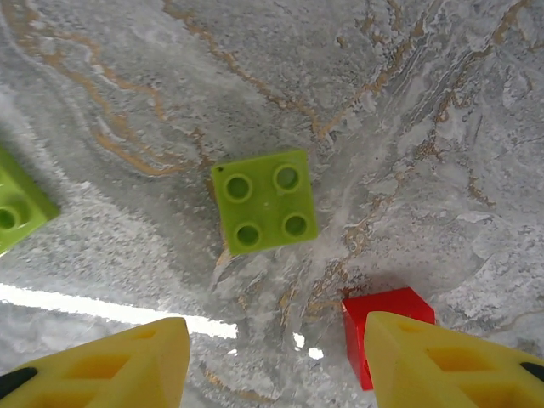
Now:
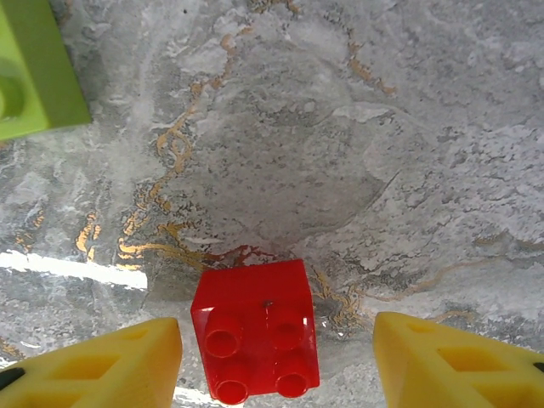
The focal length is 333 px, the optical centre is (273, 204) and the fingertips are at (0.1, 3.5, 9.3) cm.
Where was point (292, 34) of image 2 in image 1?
[438, 172]
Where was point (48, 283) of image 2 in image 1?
[253, 330]
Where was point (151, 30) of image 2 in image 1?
[355, 168]
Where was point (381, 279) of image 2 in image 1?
[477, 323]
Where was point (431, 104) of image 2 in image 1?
[515, 212]
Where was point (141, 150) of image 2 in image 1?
[335, 240]
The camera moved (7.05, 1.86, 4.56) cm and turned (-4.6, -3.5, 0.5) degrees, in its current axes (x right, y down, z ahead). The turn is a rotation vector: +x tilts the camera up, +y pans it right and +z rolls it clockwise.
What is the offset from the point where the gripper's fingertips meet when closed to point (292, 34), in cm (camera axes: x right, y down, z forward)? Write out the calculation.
Same point in image 1: (438, 172)
Lens distortion: small
With the camera's turn undone = (438, 172) rotated by (4.6, 3.5, -0.5) degrees = (466, 142)
Parallax in x = 466 - 292 = 174 px
Pixels from centre = 466 - 273 = 193 px
Depth = (focal length * move right - pixels from centre * move ahead) / parallax = (333 * 7.05 - 193 * 4.56) / 174 = (2347.65 - 880.08) / 174 = 1467.57 / 174 = 8.4 cm
Right of the camera = (x - centre x) * depth / focal length = (292 - 273) * 8.4 / 333 = 0.5 cm
Down from the camera = (y - centre y) * depth / focal length = (34 - 204) * 8.4 / 333 = -4.3 cm
From the fingertips = (right, down, depth) - fingertips = (0.5, -4.3, 8.4) - (0.1, 3.5, 9.3) = (0.4, -7.8, -0.9) cm
Would closing now pinch that exact spot? no
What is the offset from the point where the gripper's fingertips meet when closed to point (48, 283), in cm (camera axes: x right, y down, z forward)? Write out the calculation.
Same point in image 1: (253, 330)
Lens distortion: small
With the camera's turn undone = (253, 330) rotated by (4.6, 3.5, -0.5) degrees = (275, 300)
Parallax in x = 275 - 48 = 227 px
Pixels from centre = 275 - 273 = 2 px
Depth = (focal length * move right - pixels from centre * move ahead) / parallax = (333 * 7.05 - 2 * 4.56) / 227 = (2347.65 - 9.12) / 227 = 2338.53 / 227 = 10.3 cm
Right of the camera = (x - centre x) * depth / focal length = (48 - 273) * 10.3 / 333 = -7.0 cm
Down from the camera = (y - centre y) * depth / focal length = (283 - 204) * 10.3 / 333 = 2.4 cm
From the fingertips = (right, down, depth) - fingertips = (-7.0, 2.4, 10.3) - (0.1, 3.5, 9.3) = (-7.1, -1.1, 1.0) cm
Would closing now pinch that exact spot? no
